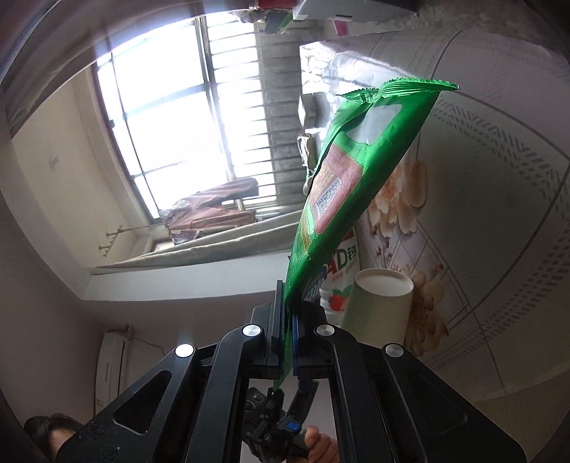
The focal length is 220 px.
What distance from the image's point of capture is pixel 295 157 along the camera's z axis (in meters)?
2.259

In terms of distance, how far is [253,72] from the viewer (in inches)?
61.85

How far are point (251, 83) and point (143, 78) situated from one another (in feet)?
3.959

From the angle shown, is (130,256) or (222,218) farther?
(130,256)

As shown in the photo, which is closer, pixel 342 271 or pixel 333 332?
pixel 333 332

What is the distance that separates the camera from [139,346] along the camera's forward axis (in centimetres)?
145.1

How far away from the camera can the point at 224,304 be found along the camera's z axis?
127.5cm

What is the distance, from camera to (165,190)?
7.695 feet

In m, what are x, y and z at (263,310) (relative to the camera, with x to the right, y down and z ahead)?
(-0.013, 0.034, 0.095)

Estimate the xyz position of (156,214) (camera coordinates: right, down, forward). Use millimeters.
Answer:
(-1852, -280, 2590)

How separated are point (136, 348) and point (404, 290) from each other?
2207 millimetres

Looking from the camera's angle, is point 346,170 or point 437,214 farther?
point 437,214

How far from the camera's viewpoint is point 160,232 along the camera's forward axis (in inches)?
102.46

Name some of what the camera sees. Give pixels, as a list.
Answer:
- green snack wrapper [356, 178]
- cup [379, 307]

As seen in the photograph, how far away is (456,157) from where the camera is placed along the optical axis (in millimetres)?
105

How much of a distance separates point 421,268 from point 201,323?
154.5 centimetres

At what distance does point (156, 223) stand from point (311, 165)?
288.6 cm

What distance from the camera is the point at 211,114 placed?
6.199ft
